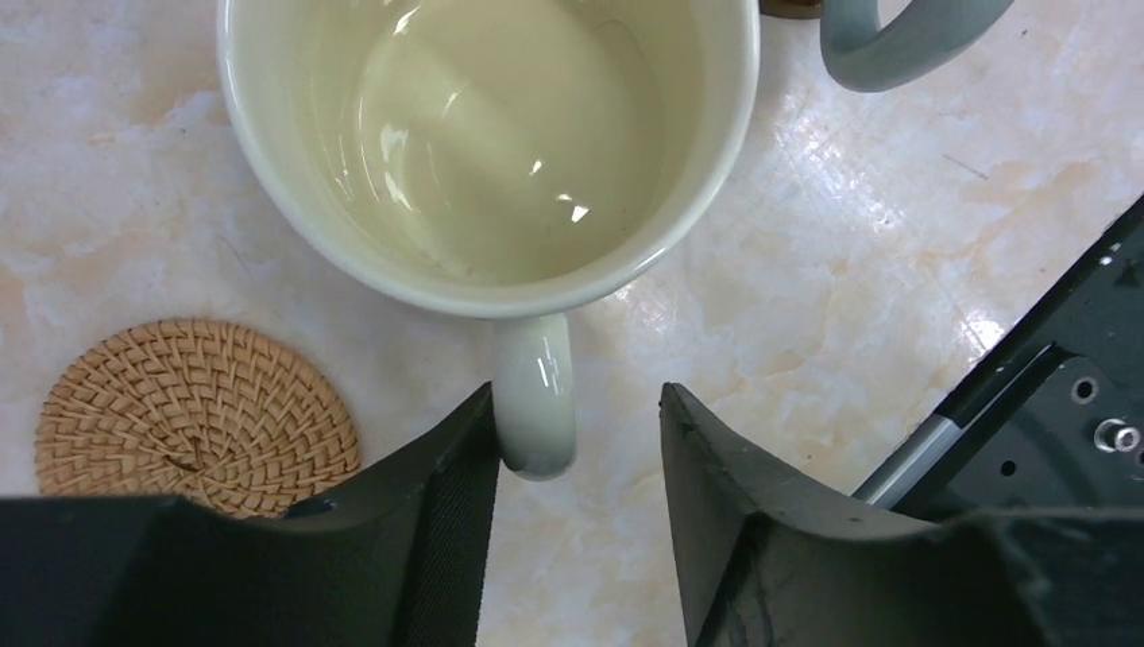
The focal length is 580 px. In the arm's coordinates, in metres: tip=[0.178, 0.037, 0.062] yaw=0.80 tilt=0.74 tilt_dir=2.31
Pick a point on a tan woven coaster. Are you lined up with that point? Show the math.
Tan woven coaster: at (188, 411)
Spot straight below the gripper: (573, 359)
Gap right in the picture ≈ -0.125 m
Gap up in the picture ≈ -0.014 m
Picture right, in the arm's axes = (cos(yaw), sin(yaw)) = (cos(0.80), sin(0.80)) = (0.697, 0.717)
Picture up, in the arm's axes = (-sin(yaw), cos(yaw)) = (-0.717, 0.697)
Move = gap right · picture right + gap up · picture up = -0.125 · (0.697, 0.717) + (-0.014) · (-0.717, 0.697) = (-0.077, -0.099) m
Goal = tip + move = (0.178, 0.037) + (-0.077, -0.099) = (0.101, -0.062) m
Length of the move = √((-0.077)² + (-0.099)²) = 0.125 m
Lined up (within 0.02 m)? 0.125 ≥ 0.02, so no
